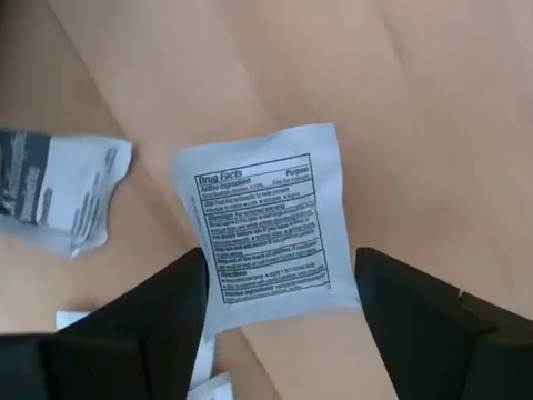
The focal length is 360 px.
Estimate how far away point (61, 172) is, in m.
0.12
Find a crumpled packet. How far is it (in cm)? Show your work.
Location: (39, 182)
Edge pixels: (17, 235), (48, 136)
Apparent size = √((48 - 17)² + (235 - 136)²) = 104 px
Actual size ≈ 3.5 cm
Depth = focal length · actual size / apparent size = 360 · 3.5 / 104 = 12.1 cm
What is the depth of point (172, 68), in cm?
11.7
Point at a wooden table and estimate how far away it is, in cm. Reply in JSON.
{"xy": [451, 132], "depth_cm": 12.5}
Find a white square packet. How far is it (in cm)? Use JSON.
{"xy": [272, 217], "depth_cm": 9.9}
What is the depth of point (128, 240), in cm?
12.6
